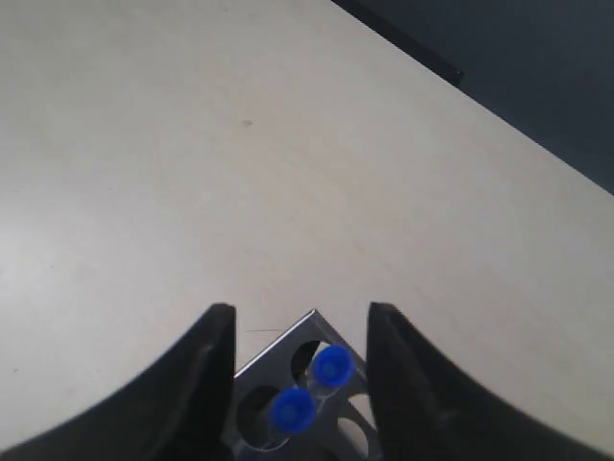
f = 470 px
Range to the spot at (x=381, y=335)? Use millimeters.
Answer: 104 millimeters
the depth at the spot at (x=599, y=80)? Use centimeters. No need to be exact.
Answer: 60 centimeters
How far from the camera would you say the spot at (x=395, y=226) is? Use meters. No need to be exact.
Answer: 0.33 meters
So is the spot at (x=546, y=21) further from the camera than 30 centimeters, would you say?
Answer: yes
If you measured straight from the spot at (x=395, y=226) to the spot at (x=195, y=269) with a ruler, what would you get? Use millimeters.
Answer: 140 millimeters
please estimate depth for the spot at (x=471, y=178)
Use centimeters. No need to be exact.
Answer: 37 centimeters
